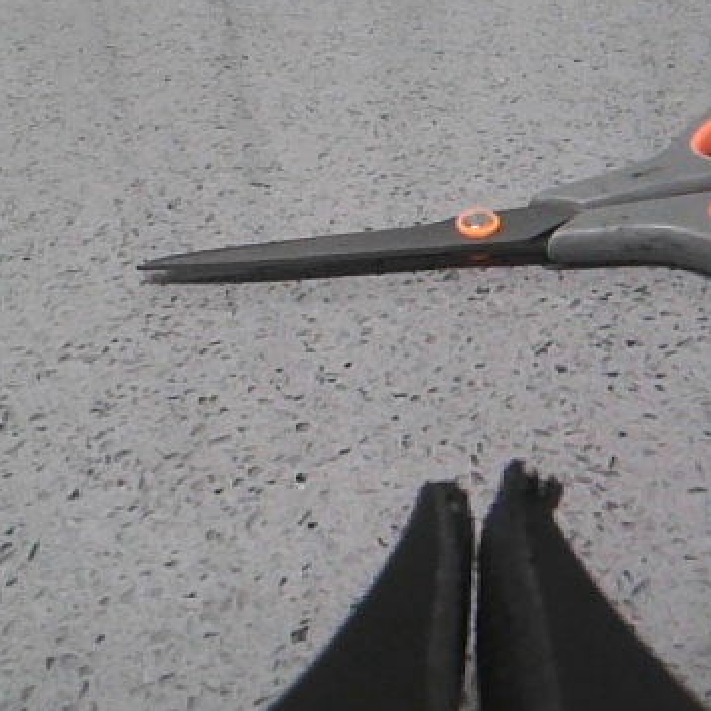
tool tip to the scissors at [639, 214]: 0.14 meters
